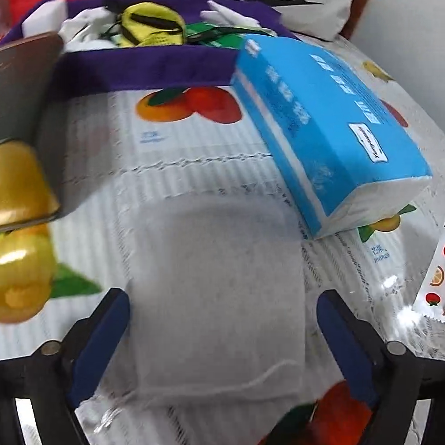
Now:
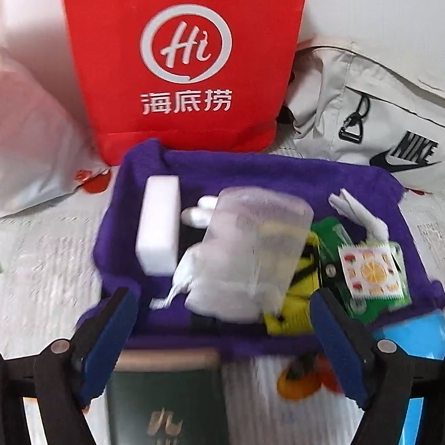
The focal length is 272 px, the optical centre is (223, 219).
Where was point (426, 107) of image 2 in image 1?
out of view
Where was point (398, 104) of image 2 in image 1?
out of view
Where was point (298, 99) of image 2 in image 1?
out of view
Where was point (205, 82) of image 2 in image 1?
out of view
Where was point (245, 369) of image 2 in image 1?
[101, 99]
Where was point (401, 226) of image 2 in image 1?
[275, 25]
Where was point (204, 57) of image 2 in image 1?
out of view
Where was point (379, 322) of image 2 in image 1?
hidden
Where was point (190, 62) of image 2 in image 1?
out of view
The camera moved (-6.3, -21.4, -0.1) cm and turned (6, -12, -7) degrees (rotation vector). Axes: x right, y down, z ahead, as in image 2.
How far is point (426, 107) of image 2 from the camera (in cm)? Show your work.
In image 1: out of view, so can't triangulate
Depth ~ 27.8 cm
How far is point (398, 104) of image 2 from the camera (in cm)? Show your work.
In image 1: out of view, so can't triangulate
Depth ~ 26.9 cm
